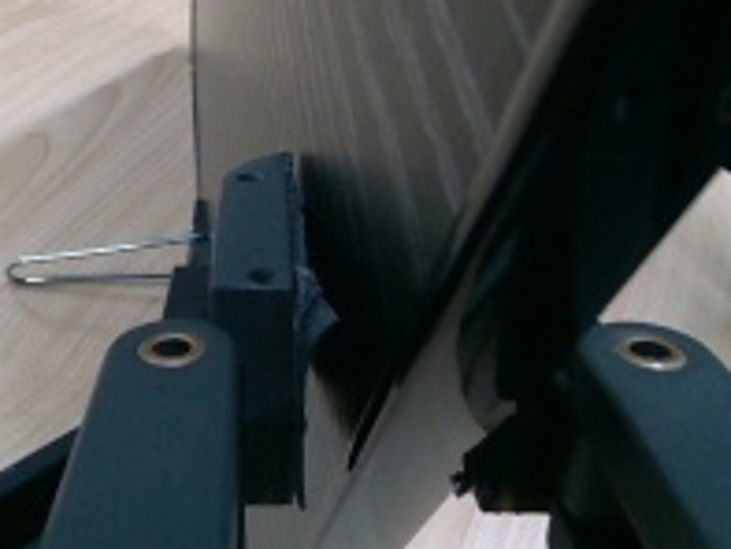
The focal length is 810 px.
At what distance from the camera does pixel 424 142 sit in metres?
0.070

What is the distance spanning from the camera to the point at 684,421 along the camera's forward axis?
7.1 centimetres

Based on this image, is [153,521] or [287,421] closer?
[153,521]

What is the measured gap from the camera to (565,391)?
8.0cm

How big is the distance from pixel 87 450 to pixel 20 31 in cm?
33.4

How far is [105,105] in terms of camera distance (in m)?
0.344

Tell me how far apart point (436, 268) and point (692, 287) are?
46.6 cm

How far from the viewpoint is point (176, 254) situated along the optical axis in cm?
32.1

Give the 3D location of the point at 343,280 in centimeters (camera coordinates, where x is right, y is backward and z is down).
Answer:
(-0.3, -9.4, 0.1)

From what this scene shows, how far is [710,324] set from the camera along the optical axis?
1.587 feet

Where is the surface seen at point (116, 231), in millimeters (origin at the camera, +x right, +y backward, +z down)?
(-99, -312, -17)

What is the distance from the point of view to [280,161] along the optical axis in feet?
0.392

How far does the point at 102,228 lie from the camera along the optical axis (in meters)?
0.309

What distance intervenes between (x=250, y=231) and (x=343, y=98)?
1.9cm

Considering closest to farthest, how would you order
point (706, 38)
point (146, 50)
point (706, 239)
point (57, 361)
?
point (706, 38)
point (57, 361)
point (146, 50)
point (706, 239)

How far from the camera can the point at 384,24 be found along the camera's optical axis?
0.080m

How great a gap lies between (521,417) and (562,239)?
27 millimetres

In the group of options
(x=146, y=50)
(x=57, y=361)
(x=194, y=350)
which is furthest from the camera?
(x=146, y=50)

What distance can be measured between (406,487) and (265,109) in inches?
4.05

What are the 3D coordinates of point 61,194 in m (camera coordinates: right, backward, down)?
(-0.121, -0.307, -0.032)

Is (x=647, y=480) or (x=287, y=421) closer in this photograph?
(x=647, y=480)

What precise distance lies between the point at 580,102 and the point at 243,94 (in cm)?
16.2

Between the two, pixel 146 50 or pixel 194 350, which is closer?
pixel 194 350
